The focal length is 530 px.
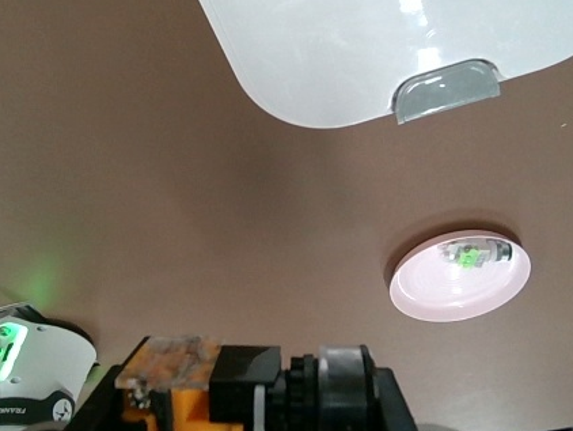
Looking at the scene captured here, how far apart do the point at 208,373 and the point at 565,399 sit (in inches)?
42.71

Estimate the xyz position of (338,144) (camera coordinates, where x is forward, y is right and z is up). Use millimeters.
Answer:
(538, 53, 72)

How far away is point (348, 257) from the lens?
2.200 ft

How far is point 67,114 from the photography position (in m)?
0.498

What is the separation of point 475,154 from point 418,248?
14.7 cm

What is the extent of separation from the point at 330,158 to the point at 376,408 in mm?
431

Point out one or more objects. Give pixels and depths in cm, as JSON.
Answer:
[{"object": "orange switch", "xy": [201, 422], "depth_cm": 12.6}]

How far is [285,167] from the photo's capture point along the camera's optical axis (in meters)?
0.559

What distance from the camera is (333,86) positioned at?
0.317 metres

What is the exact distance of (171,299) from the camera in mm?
718

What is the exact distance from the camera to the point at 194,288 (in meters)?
0.703

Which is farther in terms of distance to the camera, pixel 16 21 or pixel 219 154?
pixel 219 154

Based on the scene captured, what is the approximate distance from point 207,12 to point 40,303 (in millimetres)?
566

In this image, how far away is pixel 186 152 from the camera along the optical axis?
1.763 ft

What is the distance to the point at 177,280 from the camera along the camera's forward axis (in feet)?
2.261

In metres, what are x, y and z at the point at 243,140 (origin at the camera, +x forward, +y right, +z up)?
(0.530, -0.043, 0.076)

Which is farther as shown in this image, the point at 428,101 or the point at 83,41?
the point at 83,41
